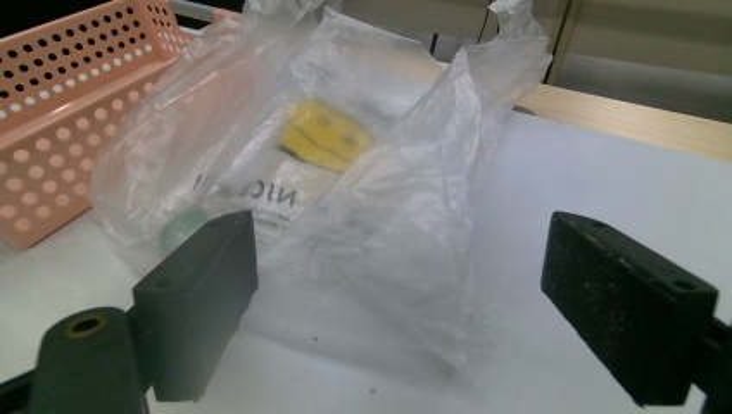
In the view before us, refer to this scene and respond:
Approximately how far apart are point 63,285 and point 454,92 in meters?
0.312

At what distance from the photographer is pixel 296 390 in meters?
0.210

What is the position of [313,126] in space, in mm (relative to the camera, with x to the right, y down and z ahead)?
(-44, -68, 320)

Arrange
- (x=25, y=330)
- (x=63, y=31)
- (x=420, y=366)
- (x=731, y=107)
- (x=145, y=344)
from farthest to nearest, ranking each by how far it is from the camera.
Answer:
(x=731, y=107)
(x=63, y=31)
(x=25, y=330)
(x=420, y=366)
(x=145, y=344)

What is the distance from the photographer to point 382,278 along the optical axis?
217mm

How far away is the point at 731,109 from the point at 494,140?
5.175 feet

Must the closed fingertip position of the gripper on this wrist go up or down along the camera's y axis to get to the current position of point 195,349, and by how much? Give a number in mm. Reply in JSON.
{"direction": "down", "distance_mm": 20}

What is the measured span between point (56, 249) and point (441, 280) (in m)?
0.300

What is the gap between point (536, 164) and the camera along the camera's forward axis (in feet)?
1.044

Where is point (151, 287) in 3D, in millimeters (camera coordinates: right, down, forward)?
(-37, 14, 64)

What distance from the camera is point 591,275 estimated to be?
0.079m

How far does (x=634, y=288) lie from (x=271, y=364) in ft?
0.660

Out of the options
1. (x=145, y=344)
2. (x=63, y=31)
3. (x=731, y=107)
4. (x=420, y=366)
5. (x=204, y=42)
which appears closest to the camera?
(x=145, y=344)

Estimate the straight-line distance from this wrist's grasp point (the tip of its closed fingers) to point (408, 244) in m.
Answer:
0.098

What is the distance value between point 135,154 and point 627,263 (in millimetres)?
320

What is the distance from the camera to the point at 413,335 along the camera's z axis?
0.727ft

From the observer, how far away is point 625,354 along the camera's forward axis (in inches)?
2.82

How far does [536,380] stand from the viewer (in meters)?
0.206

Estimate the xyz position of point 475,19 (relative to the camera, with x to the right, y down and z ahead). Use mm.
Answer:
(408, -691, 1381)

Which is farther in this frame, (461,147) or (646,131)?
(646,131)

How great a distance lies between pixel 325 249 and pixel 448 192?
79 millimetres

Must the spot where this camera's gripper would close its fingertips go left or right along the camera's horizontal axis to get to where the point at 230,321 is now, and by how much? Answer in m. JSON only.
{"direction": "left", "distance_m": 0.039}

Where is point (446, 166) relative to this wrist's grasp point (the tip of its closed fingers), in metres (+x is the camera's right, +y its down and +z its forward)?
(0.038, -0.030, 0.106)

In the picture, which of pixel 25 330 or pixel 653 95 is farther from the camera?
pixel 653 95

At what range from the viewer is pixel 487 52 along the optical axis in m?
0.332

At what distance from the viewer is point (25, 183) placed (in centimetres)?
27.2

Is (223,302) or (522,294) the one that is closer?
(223,302)
